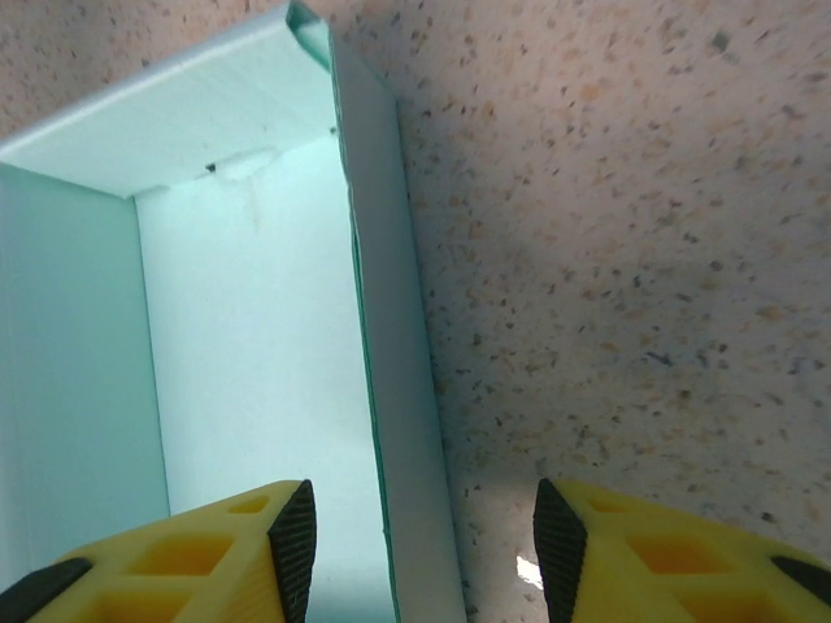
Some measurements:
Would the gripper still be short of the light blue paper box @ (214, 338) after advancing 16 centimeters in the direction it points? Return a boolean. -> False
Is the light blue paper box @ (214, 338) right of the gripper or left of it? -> Left.
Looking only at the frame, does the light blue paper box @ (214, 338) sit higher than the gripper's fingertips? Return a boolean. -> True.
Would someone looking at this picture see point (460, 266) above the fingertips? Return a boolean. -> True.
